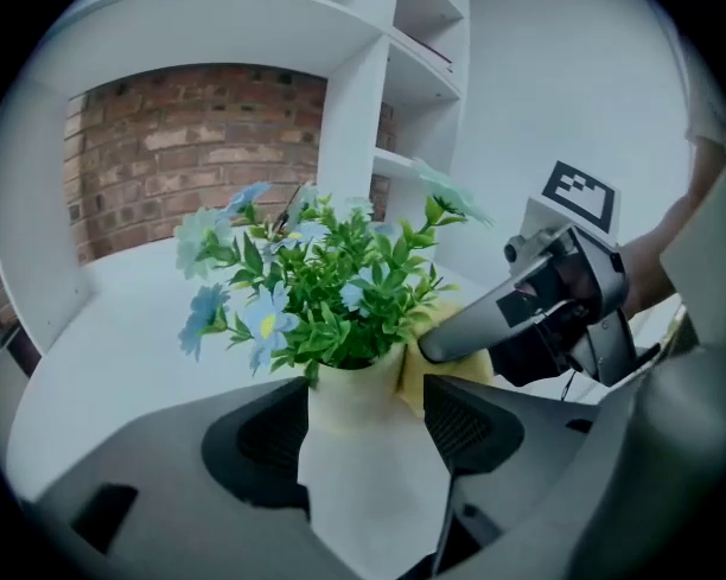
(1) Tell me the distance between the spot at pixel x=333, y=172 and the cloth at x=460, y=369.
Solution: about 44.2 centimetres
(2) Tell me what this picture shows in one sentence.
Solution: A potted plant with pale blue flowers stands between a gripper's jaws on a white surface, while a second hand-held gripper presses a yellow cloth against the pot.
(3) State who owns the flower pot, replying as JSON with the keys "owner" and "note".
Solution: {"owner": null, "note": "The photo doesn't show who owns the flower pot."}
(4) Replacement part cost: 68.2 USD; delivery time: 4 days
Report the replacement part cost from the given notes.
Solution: 68.2 USD
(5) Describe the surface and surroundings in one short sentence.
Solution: A white surface with white shelving around it and a brick-patterned backing.
